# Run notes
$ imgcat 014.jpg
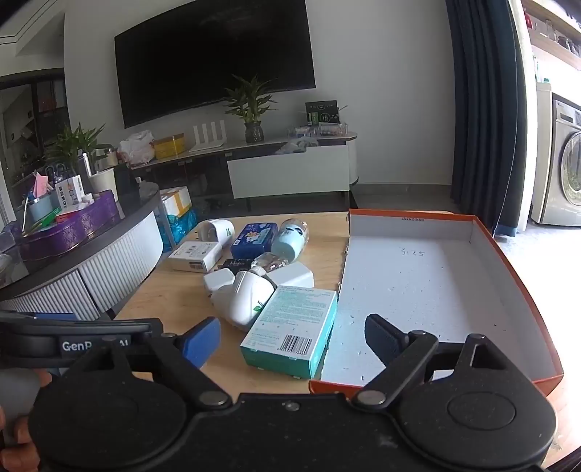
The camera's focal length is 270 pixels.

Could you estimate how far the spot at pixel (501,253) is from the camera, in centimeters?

28.0 cm

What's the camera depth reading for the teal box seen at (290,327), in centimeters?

25.5 cm

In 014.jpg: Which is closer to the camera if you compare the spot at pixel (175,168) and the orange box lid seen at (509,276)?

the orange box lid seen at (509,276)

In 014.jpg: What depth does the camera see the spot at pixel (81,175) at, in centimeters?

64.6 cm

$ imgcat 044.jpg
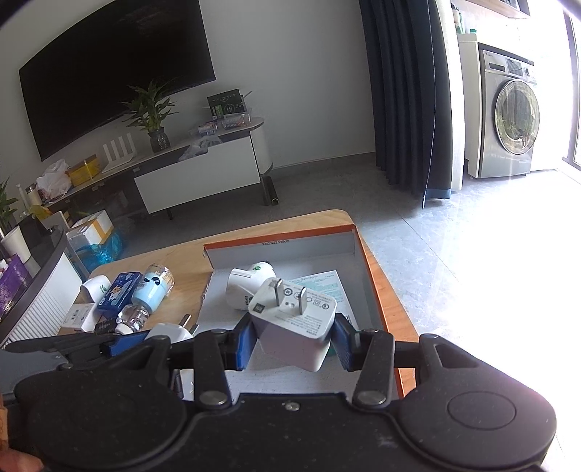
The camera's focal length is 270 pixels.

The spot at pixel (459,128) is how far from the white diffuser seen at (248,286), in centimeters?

125.4 cm

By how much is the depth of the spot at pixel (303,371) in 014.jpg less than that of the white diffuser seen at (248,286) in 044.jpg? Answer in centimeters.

7.8 cm

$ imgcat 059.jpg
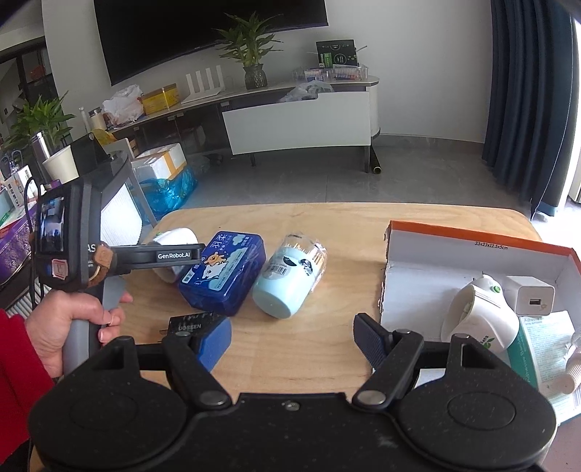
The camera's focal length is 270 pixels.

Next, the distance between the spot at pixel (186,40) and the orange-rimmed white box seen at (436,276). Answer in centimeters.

157.8 cm

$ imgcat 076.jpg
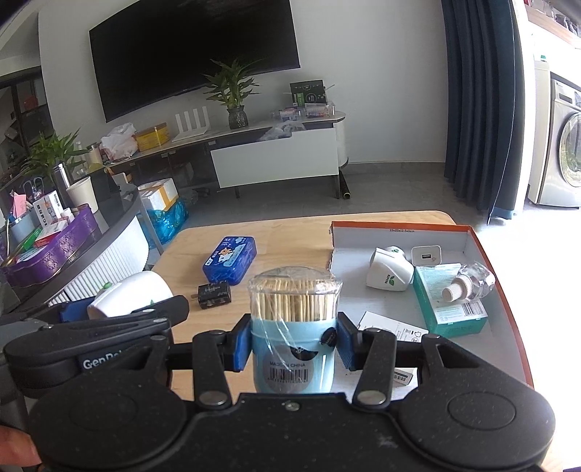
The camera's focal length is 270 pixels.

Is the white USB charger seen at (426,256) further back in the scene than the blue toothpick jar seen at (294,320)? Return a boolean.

true

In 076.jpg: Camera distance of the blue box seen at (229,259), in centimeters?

39.7 cm

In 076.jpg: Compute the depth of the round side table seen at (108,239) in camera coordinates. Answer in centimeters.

52.2 cm

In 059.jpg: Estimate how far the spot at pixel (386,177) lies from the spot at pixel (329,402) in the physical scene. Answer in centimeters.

123.9 cm

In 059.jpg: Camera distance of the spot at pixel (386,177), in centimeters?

115.4 cm

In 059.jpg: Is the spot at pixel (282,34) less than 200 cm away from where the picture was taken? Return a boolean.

true

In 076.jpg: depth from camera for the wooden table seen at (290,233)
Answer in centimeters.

49.5 cm

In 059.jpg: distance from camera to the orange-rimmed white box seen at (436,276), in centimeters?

23.8 cm

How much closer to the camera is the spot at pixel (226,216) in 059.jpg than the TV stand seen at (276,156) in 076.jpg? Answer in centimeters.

80.6 cm

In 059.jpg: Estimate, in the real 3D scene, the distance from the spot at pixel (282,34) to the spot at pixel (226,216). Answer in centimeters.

124.3 cm

